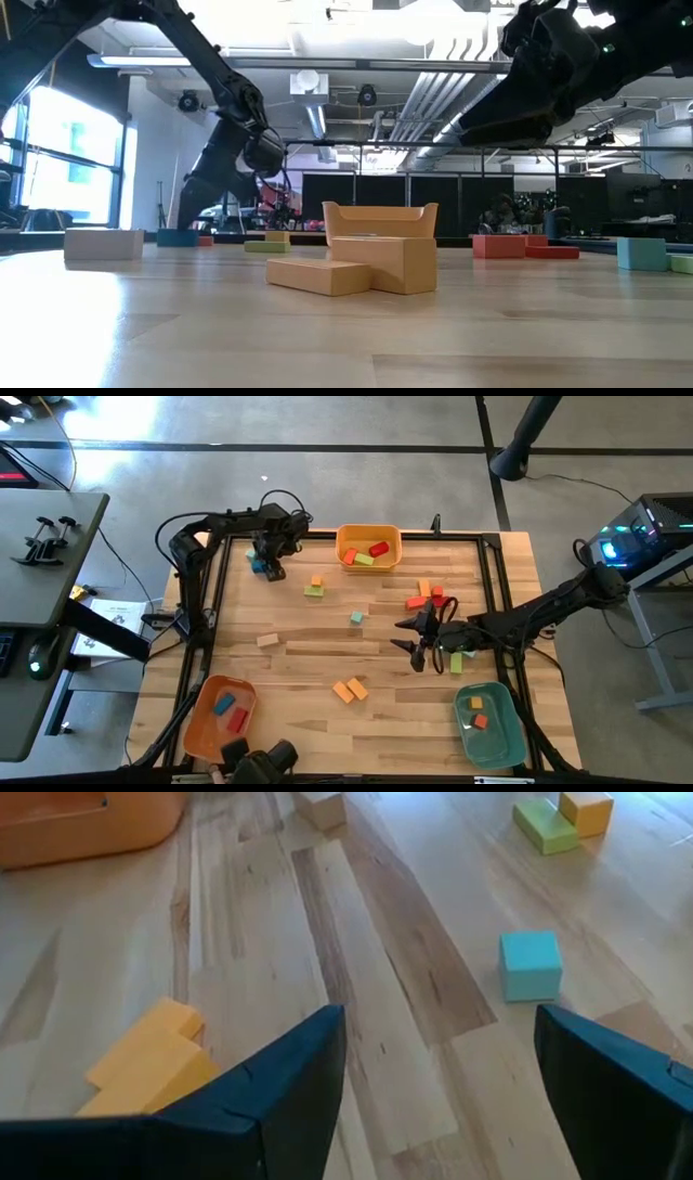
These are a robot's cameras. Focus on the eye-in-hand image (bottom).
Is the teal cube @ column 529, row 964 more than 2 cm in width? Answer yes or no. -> Yes
